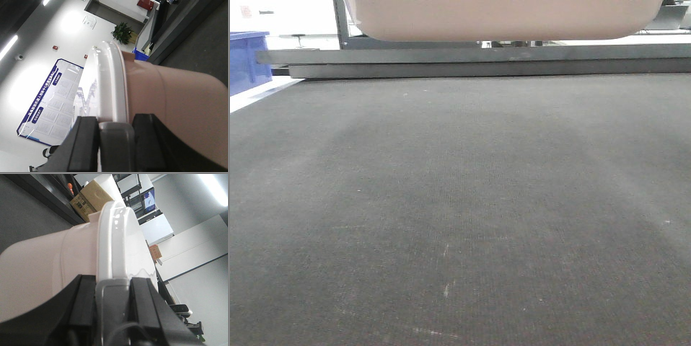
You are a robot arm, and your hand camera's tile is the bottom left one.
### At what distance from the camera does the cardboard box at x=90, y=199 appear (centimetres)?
Approximately 133.3 cm

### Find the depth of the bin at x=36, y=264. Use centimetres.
Approximately 16.9 cm

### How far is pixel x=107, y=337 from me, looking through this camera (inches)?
Approximately 3.6 in

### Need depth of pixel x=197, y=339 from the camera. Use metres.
Approximately 0.073 m

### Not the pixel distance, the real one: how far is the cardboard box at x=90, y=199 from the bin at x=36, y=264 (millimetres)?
Approximately 1235 mm

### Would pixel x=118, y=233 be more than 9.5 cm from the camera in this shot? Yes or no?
Yes

